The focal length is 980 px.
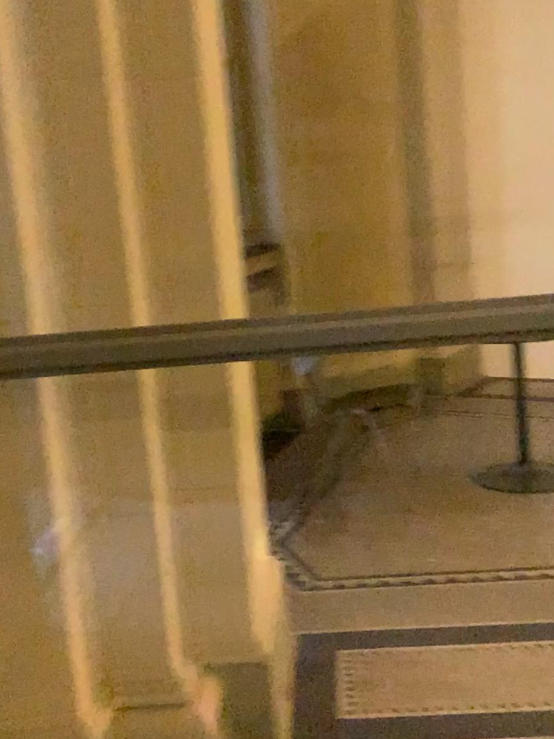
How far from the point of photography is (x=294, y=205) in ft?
5.93

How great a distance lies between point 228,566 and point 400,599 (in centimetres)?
87

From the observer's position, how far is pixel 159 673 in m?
2.49

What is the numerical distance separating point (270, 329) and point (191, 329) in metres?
0.15

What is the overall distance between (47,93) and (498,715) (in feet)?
6.26

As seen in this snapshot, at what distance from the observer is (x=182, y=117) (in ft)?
7.61

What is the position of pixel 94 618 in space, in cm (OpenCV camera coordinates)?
(-43, 59, 235)

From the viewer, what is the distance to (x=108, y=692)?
94.2 inches

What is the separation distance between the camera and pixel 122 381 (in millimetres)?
2302

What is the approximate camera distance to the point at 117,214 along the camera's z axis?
2.23 meters

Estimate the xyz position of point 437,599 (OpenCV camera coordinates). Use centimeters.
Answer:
(53, 75, 327)

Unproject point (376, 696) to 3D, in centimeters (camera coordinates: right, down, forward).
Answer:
(27, 89, 275)

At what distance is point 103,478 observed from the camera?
91.6 inches

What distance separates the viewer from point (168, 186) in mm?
2368

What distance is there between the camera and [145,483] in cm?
239
